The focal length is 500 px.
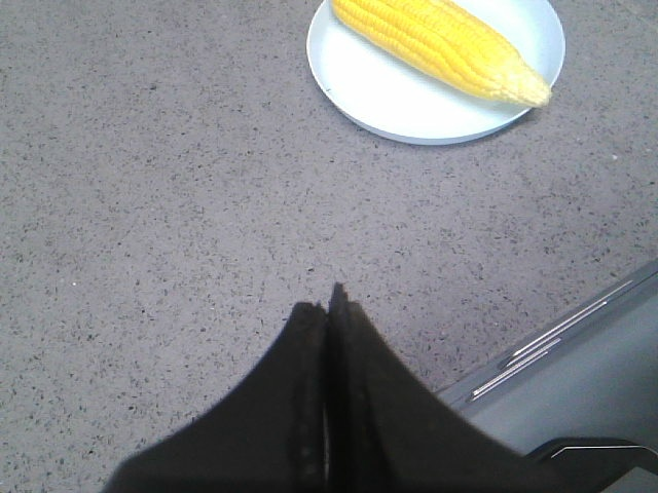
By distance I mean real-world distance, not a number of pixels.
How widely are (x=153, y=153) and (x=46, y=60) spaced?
0.483 feet

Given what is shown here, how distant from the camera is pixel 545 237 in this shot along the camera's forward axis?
12.13 inches

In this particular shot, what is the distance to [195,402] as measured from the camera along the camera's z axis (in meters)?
0.28

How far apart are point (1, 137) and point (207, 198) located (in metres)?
0.18

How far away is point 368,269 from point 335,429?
8.54 inches

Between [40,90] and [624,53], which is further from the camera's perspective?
[40,90]

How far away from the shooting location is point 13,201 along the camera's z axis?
35.3 cm

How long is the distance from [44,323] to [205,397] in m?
0.11

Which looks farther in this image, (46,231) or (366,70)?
(366,70)

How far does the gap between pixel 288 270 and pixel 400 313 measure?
0.240ft

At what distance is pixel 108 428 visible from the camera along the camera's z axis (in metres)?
0.28

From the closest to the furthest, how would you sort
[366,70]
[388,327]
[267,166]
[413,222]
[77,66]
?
[388,327]
[413,222]
[267,166]
[366,70]
[77,66]

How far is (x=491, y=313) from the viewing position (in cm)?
28.9

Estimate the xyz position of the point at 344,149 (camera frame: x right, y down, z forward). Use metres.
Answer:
(0.011, -0.052, 0.351)

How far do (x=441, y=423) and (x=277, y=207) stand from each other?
0.27 meters

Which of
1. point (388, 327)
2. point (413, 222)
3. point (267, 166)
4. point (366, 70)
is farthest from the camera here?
point (366, 70)

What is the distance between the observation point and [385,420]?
0.232ft

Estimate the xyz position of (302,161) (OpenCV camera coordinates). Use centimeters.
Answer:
(-1.9, -4.3, 35.0)

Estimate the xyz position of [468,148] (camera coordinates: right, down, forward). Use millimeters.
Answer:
(94, -51, 343)

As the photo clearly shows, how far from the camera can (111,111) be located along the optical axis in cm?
38.6

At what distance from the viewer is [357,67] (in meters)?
0.38

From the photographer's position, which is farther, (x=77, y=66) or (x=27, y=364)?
(x=77, y=66)

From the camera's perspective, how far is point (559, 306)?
0.945ft
